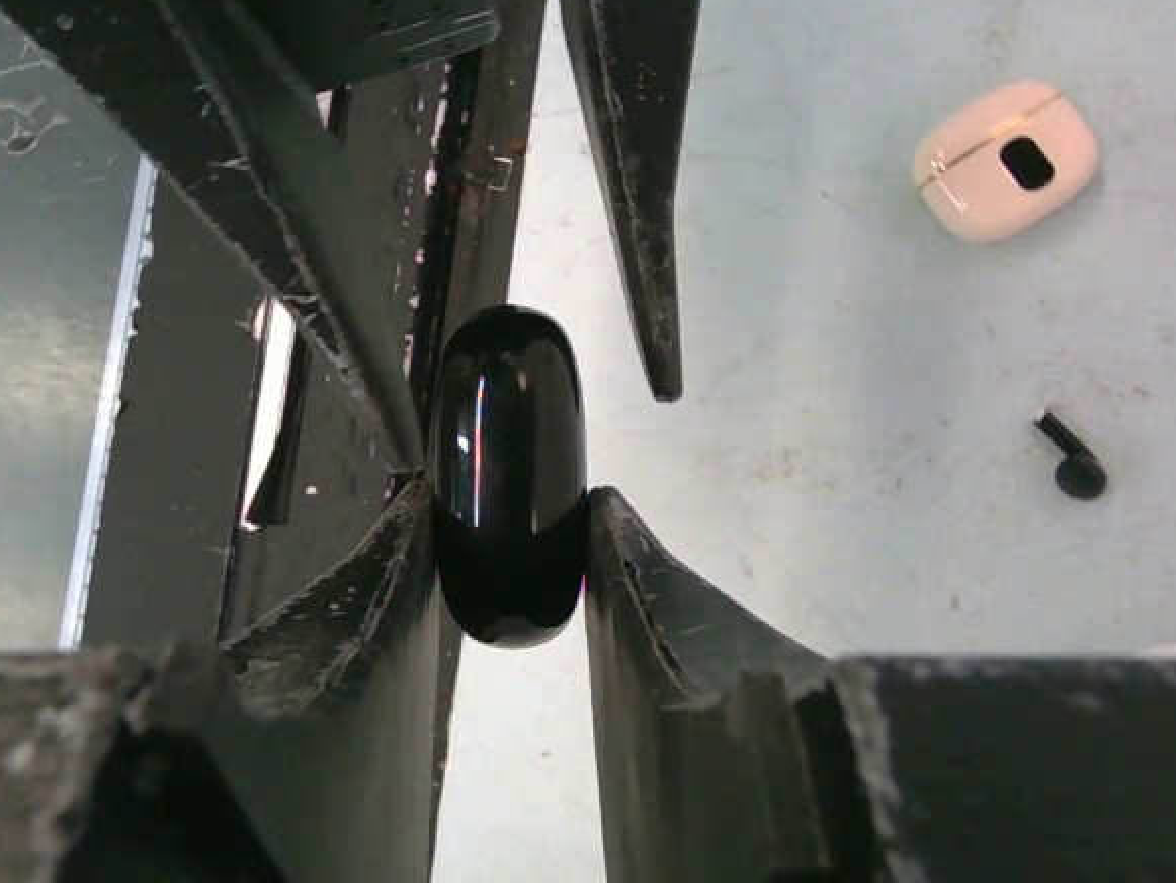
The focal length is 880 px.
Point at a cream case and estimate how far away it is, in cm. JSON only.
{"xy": [1006, 158], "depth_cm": 28.1}
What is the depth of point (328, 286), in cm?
14.0
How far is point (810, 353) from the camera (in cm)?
30.9
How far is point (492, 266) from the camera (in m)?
0.334
